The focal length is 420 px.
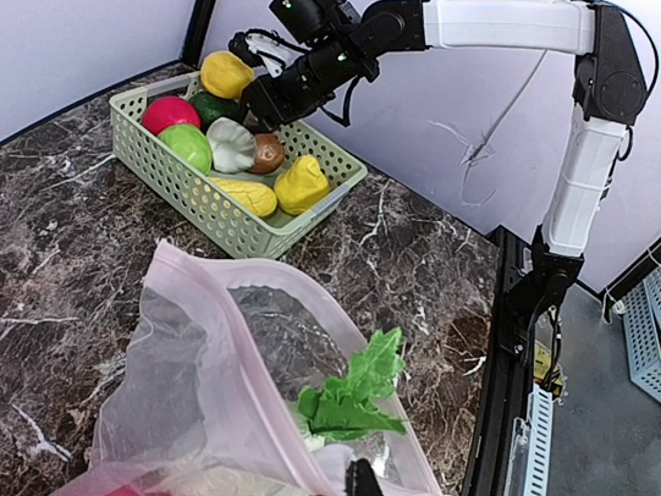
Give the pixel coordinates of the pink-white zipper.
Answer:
(243, 268)

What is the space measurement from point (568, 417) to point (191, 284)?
0.58 metres

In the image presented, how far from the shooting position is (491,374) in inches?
19.86

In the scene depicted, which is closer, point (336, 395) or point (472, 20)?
point (336, 395)

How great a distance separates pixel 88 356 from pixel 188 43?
68.4 cm

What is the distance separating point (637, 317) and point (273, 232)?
75.0 centimetres

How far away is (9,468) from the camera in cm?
23.4

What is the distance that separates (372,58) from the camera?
0.41m

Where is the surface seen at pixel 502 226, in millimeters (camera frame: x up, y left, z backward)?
(43, -338, -777)

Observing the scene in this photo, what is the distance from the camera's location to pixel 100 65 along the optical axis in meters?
0.58

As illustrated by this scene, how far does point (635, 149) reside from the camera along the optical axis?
1.913 feet

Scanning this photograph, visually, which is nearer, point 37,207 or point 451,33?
point 451,33

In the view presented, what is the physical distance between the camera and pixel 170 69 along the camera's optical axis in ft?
2.37

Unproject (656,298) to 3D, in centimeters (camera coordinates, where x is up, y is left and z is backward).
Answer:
(-9.8, -64.8, -65.3)

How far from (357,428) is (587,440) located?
1.676 ft

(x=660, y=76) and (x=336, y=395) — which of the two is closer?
(x=336, y=395)

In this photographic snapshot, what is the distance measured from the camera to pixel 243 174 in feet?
1.88

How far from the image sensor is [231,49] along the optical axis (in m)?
0.49
